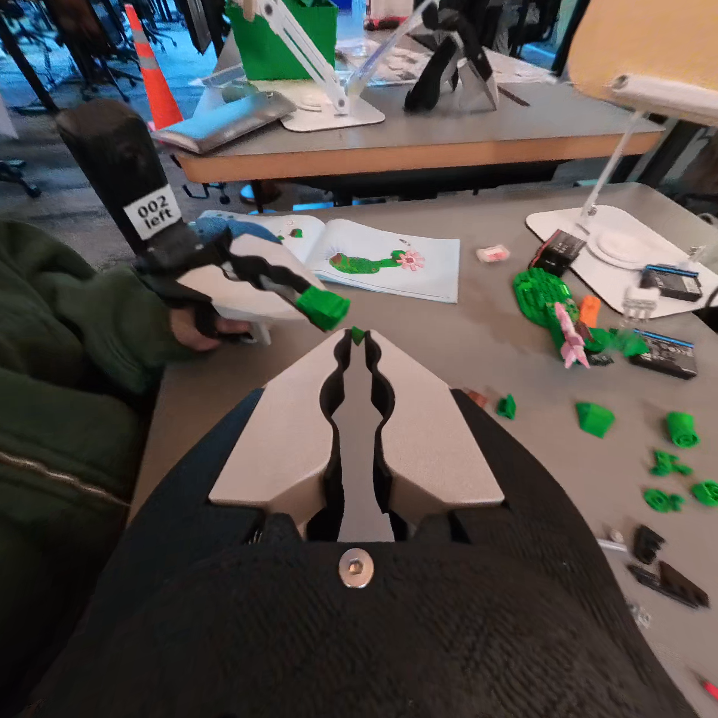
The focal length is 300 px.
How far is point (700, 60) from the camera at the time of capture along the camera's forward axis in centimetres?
27.6

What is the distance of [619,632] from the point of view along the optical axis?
0.152 ft

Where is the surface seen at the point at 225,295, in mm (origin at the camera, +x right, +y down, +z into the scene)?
(-85, -40, 192)

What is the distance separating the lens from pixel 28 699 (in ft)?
0.703

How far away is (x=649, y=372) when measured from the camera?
29.7 centimetres

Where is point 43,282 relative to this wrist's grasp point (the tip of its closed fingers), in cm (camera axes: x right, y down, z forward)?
(-28.9, -5.7, 12.3)

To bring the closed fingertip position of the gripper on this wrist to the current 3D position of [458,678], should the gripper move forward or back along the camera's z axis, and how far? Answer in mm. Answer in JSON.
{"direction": "back", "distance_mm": 114}

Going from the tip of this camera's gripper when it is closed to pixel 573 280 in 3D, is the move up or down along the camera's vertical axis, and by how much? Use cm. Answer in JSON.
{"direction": "up", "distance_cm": 8.5}

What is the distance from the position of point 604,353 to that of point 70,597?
1.472ft

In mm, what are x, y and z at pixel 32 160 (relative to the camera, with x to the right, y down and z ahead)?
(-2359, -1433, 2176)

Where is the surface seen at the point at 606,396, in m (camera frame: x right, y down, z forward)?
(0.230, 0.035, 0.280)

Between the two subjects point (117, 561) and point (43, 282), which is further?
point (43, 282)

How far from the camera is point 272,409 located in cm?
8.8

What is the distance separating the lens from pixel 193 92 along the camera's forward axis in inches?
123.25

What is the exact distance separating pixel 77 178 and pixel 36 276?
2.598 m

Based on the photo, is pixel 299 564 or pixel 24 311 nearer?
pixel 299 564

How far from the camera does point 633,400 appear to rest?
0.912 ft

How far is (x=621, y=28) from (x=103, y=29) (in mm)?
4369

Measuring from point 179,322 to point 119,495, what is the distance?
14.2cm

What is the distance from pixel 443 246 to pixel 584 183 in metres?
2.123

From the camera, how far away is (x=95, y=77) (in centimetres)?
309.8

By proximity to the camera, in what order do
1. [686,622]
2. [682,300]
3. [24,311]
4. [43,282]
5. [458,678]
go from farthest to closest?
1. [682,300]
2. [43,282]
3. [24,311]
4. [686,622]
5. [458,678]

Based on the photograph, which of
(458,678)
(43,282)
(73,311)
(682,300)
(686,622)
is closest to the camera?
(458,678)

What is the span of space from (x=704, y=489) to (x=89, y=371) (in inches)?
19.60

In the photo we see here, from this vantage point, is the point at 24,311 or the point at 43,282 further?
the point at 43,282

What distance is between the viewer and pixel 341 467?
24.1cm

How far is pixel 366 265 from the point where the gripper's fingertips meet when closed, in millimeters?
257
